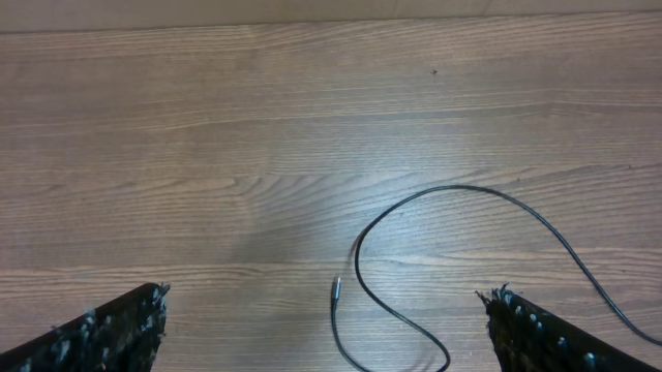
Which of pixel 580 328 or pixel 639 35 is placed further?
pixel 639 35

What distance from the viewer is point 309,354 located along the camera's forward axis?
0.45 m

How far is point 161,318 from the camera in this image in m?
0.10

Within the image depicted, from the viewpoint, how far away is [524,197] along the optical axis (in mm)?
487

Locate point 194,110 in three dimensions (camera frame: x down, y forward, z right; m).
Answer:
(-0.119, 0.514, -0.212)

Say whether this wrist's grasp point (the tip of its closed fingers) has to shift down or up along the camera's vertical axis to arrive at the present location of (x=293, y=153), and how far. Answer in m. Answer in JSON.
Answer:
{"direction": "up", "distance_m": 0.084}

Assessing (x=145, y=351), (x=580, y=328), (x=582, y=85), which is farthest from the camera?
(x=582, y=85)

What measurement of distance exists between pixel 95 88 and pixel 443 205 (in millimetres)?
563

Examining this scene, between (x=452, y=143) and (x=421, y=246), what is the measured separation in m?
0.16

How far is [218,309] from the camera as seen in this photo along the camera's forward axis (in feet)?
1.50

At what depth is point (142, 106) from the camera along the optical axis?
51.6cm

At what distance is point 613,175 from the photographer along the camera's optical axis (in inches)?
19.40

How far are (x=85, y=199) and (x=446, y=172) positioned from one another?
53.2 cm

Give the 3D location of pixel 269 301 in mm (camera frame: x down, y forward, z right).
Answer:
(156, 459, -87)

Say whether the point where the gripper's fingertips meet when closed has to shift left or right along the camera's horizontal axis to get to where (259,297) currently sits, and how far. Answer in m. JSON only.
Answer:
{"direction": "left", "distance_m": 0.100}

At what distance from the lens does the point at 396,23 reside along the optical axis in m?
0.54

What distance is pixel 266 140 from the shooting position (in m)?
0.51

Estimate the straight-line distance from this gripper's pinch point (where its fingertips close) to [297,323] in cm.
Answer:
39.2

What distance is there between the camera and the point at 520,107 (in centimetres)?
51.4

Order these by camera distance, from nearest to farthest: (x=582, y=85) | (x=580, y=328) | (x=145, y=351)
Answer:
(x=145, y=351)
(x=580, y=328)
(x=582, y=85)

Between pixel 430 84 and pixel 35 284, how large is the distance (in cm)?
64.3

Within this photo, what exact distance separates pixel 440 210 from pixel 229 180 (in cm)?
30.9

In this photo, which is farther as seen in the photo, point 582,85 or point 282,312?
point 582,85

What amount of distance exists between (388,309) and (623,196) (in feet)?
1.25

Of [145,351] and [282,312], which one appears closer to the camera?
[145,351]

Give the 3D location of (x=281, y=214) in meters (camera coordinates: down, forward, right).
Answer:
(0.039, 0.483, -0.073)

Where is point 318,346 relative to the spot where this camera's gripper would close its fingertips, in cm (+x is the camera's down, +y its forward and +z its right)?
(18.0, 35.2, -1.9)
